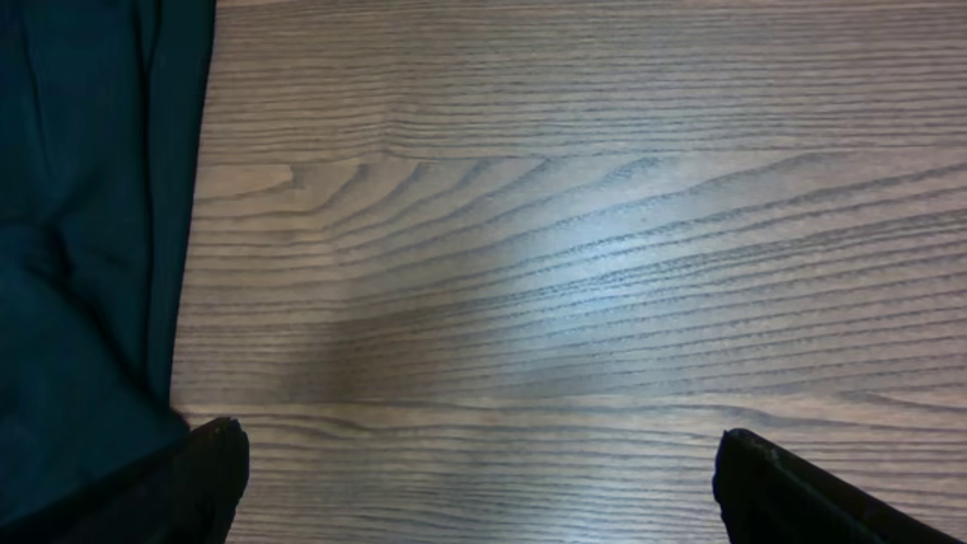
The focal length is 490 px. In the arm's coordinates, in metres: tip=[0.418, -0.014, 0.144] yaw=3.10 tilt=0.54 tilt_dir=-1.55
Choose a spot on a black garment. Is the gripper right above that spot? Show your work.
Black garment: pixel (101, 58)
Spot straight below the gripper: (492, 366)
Error right in the picture ~ -0.200 m
Error up in the picture ~ 0.153 m
Picture right, in the arm's axes = (cos(yaw), sin(yaw)) = (cos(3.10), sin(3.10)) = (-0.999, 0.042)
Picture up, in the arm's axes = (-sin(yaw), cos(yaw)) = (-0.042, -0.999)
Move = error right * picture right + error up * picture up = -0.200 * (-0.999, 0.042) + 0.153 * (-0.042, -0.999) = (0.193, -0.161) m
Goal = tip + move = (0.418, -0.014) + (0.193, -0.161) = (0.611, -0.175) m
Distance to move = sqrt(0.193**2 + (-0.161)**2) = 0.251 m
Lined up (within 0.02 m)? 0.251 >= 0.02, so no
